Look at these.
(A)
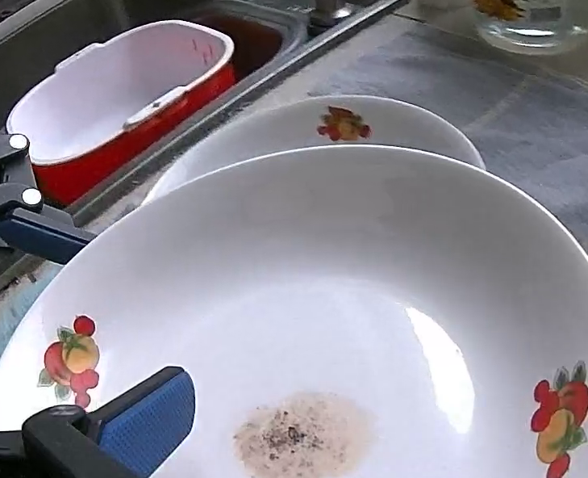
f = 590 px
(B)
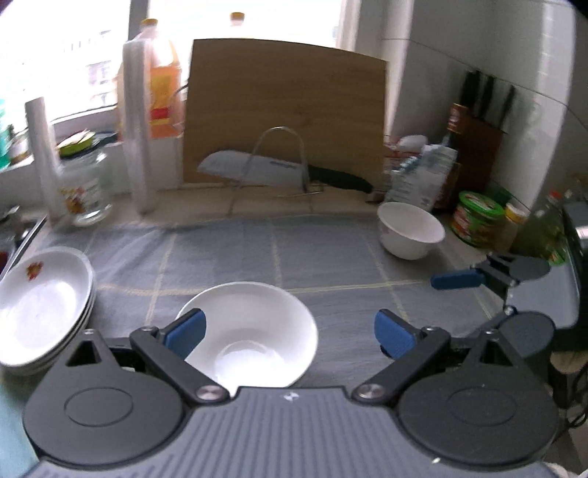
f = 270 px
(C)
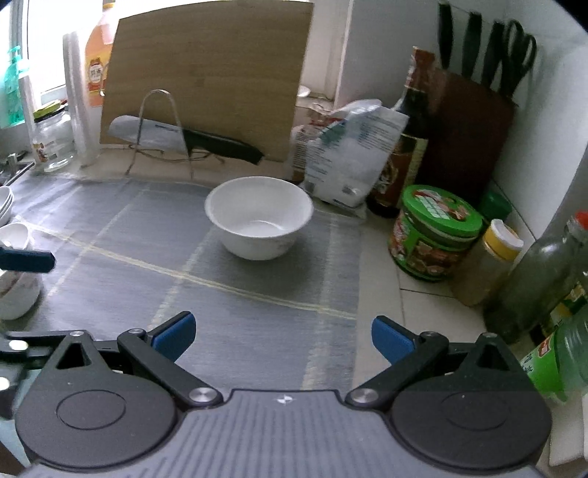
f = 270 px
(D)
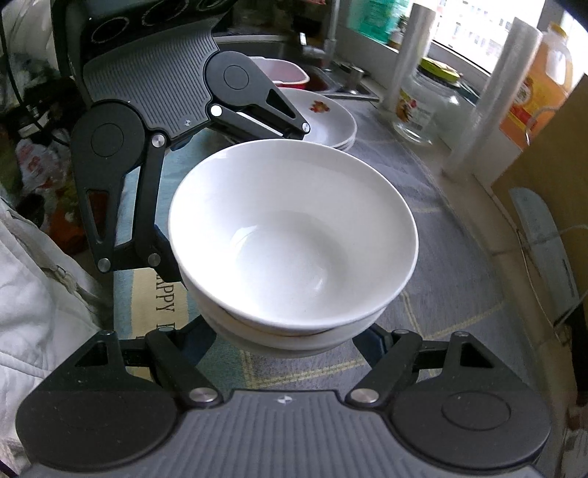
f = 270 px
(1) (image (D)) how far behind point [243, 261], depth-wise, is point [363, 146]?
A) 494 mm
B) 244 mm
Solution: B
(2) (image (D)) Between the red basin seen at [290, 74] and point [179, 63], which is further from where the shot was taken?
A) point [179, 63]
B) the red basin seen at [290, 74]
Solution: B
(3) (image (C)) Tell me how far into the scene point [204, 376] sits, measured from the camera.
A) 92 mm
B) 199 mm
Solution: B
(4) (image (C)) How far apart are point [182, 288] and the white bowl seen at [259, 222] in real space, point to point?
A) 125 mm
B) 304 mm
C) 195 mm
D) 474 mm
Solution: A
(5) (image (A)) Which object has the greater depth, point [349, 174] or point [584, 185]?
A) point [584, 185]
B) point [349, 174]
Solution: A
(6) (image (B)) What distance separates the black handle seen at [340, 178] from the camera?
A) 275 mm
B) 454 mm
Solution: B
